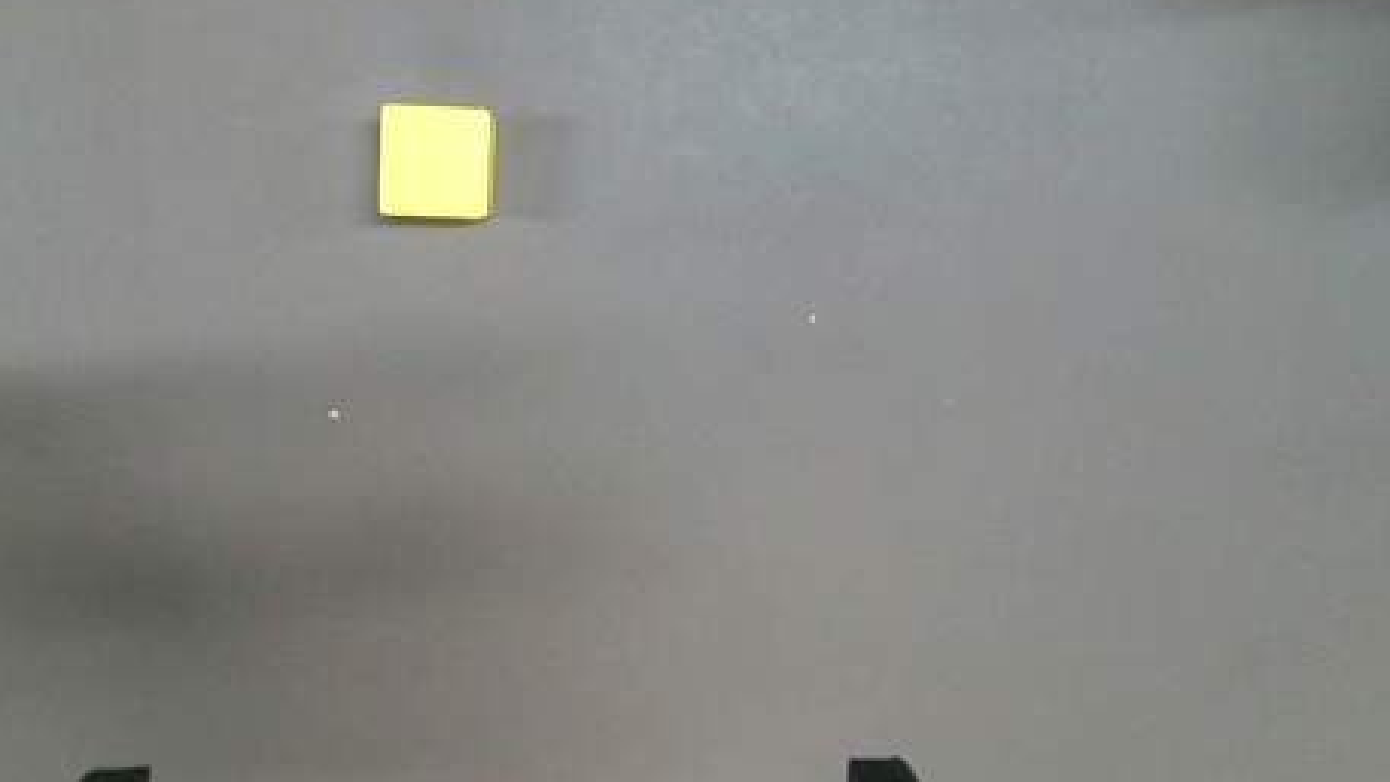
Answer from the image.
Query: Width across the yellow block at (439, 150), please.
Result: Looks like 5.1cm.
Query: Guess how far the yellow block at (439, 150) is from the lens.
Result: 52.6cm from the camera.
